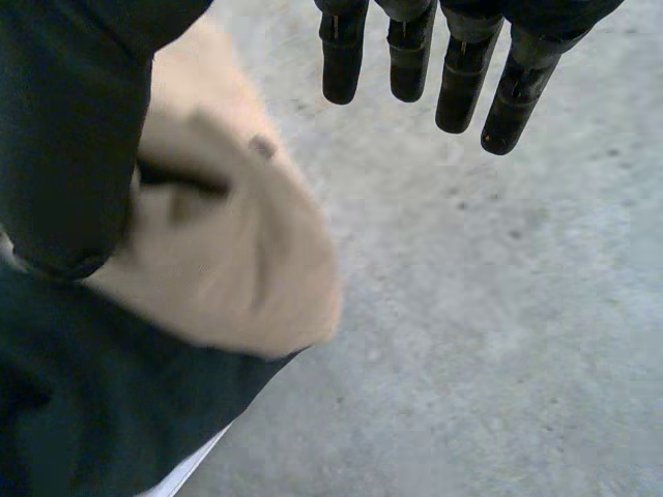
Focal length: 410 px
The spot at pixel (538, 260) has a depth from the camera of 0.514 m.
The spot at pixel (421, 232) appears at a camera distance of 0.542 m.
The camera depth at the spot at pixel (592, 75) is 0.470 m.
Seen from the camera, the spot at pixel (300, 48) lies at a depth of 0.542 m.
From where the picture was taken, the spot at pixel (268, 426) is about 0.640 m away.
Measured from the camera, the spot at pixel (644, 396) is 0.509 m away.
The depth of the spot at pixel (363, 235) is 0.560 m.
